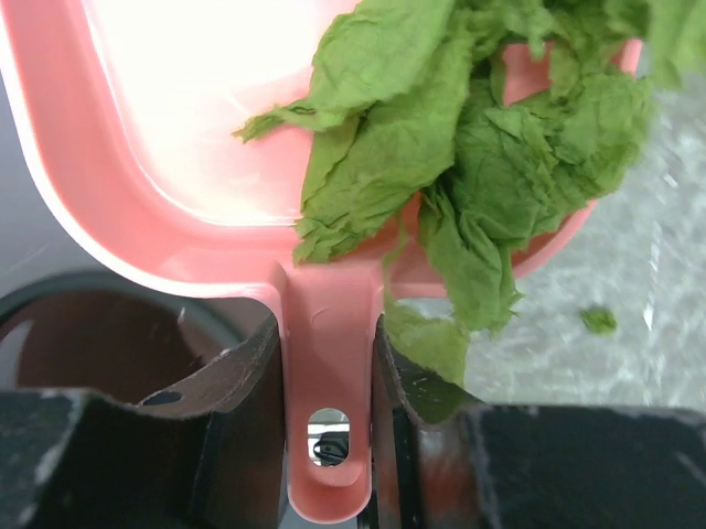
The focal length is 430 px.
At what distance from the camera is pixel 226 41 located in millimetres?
117

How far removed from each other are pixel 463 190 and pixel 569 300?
403 mm

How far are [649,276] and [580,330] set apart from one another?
0.09 meters

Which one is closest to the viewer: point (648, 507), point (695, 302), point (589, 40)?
point (648, 507)

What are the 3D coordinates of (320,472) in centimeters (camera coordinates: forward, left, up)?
(13.2, 1.0, -6.3)

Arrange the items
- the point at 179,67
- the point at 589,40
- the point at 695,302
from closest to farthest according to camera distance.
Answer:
1. the point at 589,40
2. the point at 179,67
3. the point at 695,302

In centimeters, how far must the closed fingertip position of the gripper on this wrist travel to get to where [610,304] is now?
40.9

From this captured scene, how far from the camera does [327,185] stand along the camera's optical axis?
4.45 inches

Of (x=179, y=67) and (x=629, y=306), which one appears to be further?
(x=629, y=306)

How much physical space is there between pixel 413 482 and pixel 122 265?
3.47 inches

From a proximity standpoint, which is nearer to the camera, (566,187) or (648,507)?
(648,507)

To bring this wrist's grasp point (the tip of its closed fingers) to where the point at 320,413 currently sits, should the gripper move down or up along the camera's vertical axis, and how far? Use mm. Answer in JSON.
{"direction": "down", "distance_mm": 26}

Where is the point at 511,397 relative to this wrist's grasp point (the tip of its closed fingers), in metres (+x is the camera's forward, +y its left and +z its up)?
(0.326, -0.183, -0.126)

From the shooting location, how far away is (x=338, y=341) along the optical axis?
12.1 centimetres

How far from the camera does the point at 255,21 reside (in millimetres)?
116

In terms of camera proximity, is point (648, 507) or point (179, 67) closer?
point (648, 507)

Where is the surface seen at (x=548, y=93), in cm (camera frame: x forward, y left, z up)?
(10.3, -4.7, 4.2)

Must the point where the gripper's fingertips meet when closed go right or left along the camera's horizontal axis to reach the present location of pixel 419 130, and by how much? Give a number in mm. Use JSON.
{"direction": "right", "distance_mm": 22}

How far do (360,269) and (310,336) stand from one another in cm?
2.4

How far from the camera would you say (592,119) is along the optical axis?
0.10m

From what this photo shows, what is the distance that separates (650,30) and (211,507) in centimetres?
12.4

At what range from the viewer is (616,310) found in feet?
1.48

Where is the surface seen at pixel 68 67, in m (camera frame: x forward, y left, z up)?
(0.108, 0.072, 0.051)

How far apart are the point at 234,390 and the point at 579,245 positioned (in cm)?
44.3

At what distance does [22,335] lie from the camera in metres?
0.26

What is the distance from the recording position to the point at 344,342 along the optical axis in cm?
12.1

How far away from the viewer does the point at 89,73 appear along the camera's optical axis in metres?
0.11
